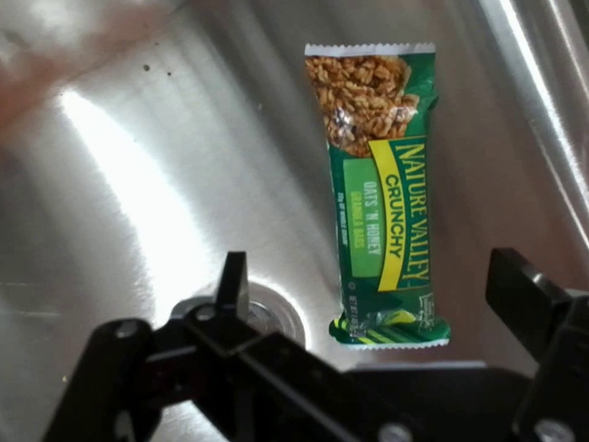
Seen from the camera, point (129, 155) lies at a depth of 20.3 centimeters.
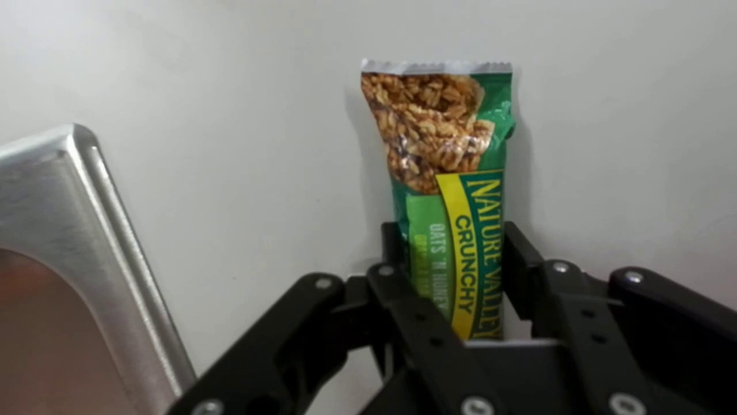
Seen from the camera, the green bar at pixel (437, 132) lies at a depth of 14.6 centimeters.
